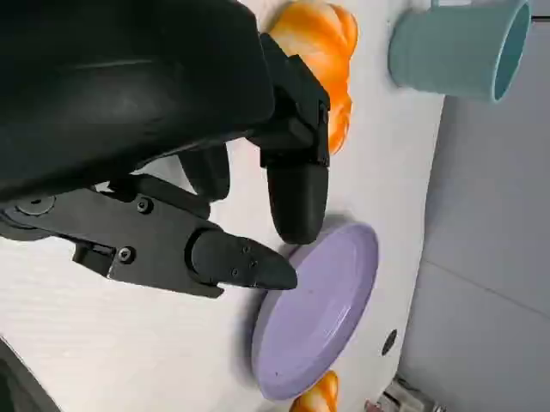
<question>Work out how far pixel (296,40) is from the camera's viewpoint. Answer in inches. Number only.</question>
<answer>7.4</answer>
